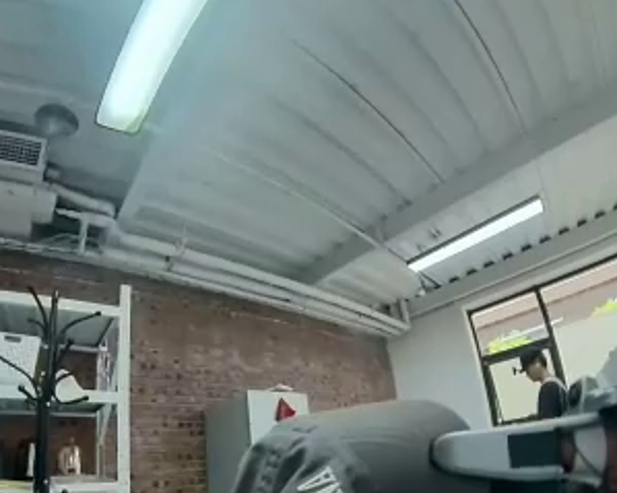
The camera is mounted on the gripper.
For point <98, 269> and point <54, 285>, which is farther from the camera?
point <98, 269>
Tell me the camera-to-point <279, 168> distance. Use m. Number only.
2.13
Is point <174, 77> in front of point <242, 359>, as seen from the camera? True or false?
true
